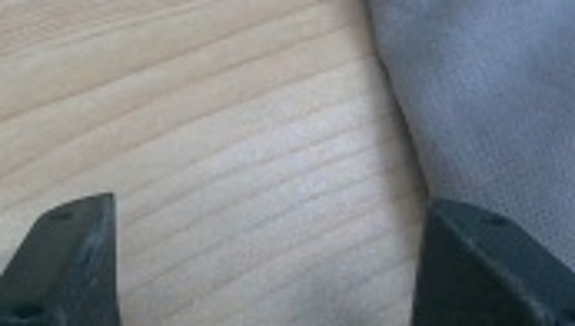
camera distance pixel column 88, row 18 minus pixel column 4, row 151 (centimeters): 2.2
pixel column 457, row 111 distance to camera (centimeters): 12.9
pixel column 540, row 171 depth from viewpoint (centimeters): 12.4
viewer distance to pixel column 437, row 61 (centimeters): 13.6
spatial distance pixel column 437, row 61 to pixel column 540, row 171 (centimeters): 2.7
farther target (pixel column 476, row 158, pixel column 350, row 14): pixel column 350, row 14
